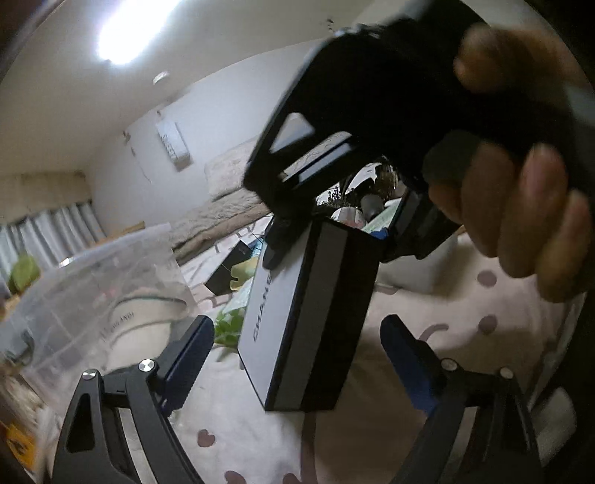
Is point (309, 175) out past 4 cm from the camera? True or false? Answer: True.
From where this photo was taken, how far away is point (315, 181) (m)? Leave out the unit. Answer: 0.104
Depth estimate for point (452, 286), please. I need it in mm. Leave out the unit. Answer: 195
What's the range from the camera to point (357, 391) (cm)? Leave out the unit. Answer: 16.0
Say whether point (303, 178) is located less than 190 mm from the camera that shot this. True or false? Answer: True.
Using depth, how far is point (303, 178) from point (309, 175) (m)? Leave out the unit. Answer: 0.004
